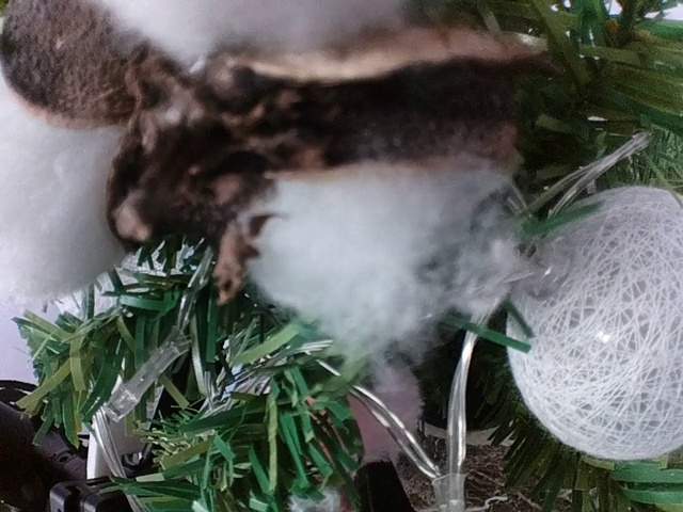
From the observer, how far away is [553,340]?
0.156 feet

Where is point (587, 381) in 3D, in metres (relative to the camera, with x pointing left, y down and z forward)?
(-0.037, 0.018, 0.042)

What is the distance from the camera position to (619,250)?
4.0cm

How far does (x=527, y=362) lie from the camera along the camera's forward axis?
52mm

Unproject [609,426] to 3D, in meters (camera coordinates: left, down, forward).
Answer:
(-0.041, 0.025, 0.039)

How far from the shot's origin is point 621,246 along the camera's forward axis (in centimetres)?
4.0

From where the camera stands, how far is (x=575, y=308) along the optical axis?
0.045m

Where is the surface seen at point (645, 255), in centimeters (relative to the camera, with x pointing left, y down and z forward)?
(-4.3, 0.0, 3.7)

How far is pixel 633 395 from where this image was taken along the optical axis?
0.036 meters

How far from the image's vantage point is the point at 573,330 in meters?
0.045

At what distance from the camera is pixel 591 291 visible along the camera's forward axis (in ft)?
0.140

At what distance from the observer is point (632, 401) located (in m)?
0.036
